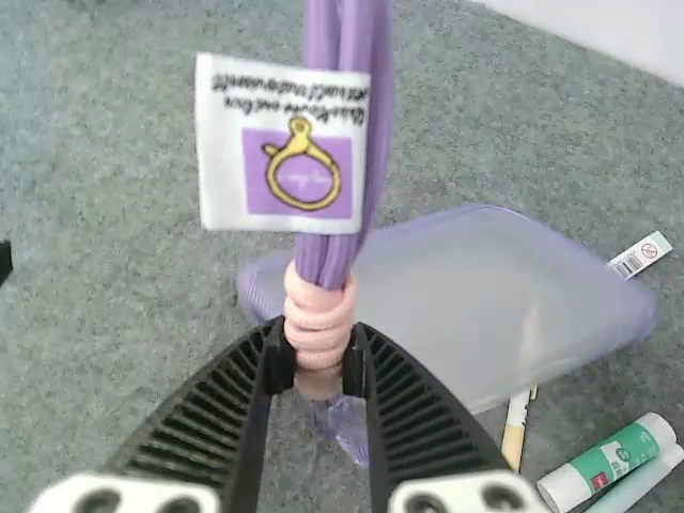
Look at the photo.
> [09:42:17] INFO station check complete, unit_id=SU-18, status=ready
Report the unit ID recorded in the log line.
SU-18
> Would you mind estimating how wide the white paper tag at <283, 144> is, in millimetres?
Around 29 millimeters
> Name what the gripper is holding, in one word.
Cord
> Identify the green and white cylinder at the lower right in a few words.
Probably a glue stick
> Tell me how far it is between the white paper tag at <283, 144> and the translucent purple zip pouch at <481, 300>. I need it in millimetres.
Around 243 millimeters
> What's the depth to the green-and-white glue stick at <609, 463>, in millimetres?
Around 269 millimeters
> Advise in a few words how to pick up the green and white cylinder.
Grip it across its sides
